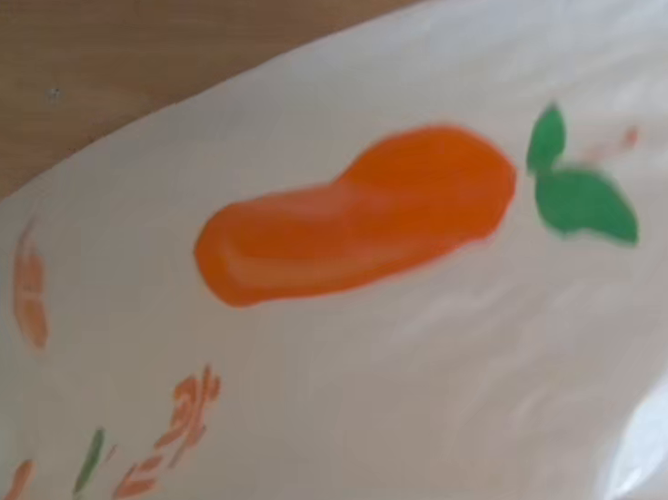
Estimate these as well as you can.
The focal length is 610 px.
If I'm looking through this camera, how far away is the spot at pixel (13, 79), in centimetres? 35.6 centimetres or so.
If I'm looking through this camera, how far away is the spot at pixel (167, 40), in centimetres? 37.2 centimetres or so.
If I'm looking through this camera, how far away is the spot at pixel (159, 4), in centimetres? 37.7 centimetres or so.
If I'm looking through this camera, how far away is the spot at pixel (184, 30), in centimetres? 37.5 centimetres or so.
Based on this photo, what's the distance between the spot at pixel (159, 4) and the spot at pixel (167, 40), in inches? Roughly 0.7 inches.
